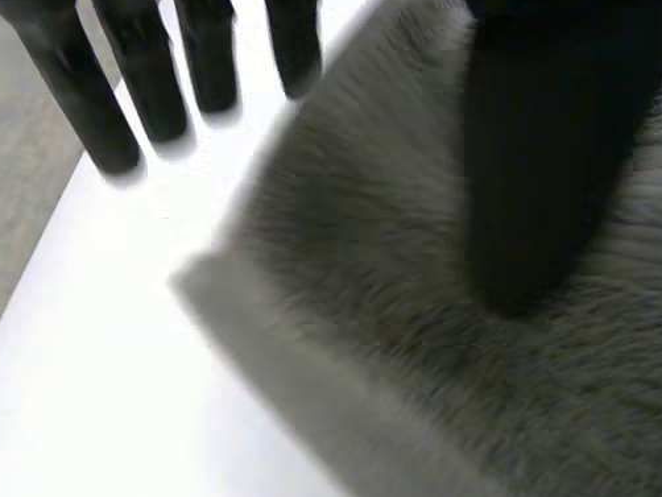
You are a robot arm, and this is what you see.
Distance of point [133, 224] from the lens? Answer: About 39.5 centimeters
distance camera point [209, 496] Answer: About 26.1 centimeters
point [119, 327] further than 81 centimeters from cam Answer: Nope
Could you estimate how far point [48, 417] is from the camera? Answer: About 37.4 centimeters
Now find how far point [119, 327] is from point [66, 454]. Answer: About 9.3 centimeters
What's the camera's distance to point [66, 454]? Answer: About 34.6 centimeters
